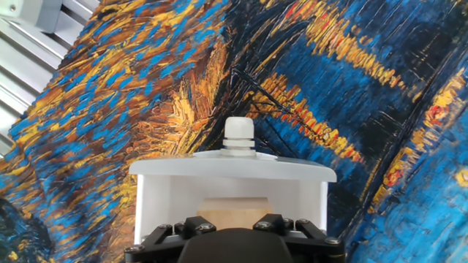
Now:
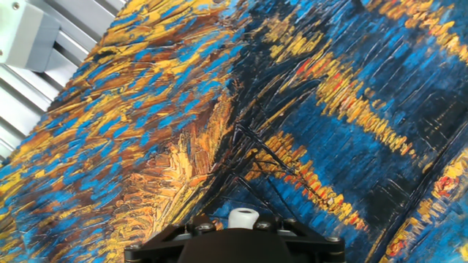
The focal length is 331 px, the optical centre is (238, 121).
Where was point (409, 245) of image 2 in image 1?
[406, 174]
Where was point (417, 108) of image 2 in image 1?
[403, 41]
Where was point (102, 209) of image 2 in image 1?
[113, 156]
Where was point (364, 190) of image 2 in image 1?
[357, 123]
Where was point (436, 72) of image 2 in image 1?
[419, 6]
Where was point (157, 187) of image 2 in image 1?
[163, 133]
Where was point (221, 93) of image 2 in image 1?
[216, 41]
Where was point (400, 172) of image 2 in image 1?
[391, 104]
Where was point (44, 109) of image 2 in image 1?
[56, 67]
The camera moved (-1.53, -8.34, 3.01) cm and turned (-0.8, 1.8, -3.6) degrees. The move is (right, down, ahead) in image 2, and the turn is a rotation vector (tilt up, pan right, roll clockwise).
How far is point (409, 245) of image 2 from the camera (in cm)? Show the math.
Match in image 1: (406, 174)
Lens distortion: small
With the camera's turn undone = (406, 174) rotated by (0.8, -1.8, 3.6) degrees = (389, 178)
Parallax in y = 178 − 245 = -67 px
Pixels from centre = 178 − 121 = 57 px
Depth = (focal length × move down − pixels from centre × move ahead) / parallax = (331 × (-8.34) − 57 × 3.01) / (-67) = (-2760.54 − 171.57) / (-67) = -2932.11 / (-67) = 43.8 cm
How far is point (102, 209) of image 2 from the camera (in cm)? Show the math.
Match in image 1: (113, 156)
Lens distortion: small
With the camera's turn undone = (113, 156) rotated by (0.8, -1.8, 3.6) degrees = (99, 143)
Parallax in y = 143 − 209 = -66 px
Pixels from centre = 143 − 121 = 22 px
Depth = (focal length × move down − pixels from centre × move ahead) / parallax = (331 × (-8.34) − 22 × 3.01) / (-66) = (-2760.54 − 66.22) / (-66) = -2826.76 / (-66) = 42.8 cm
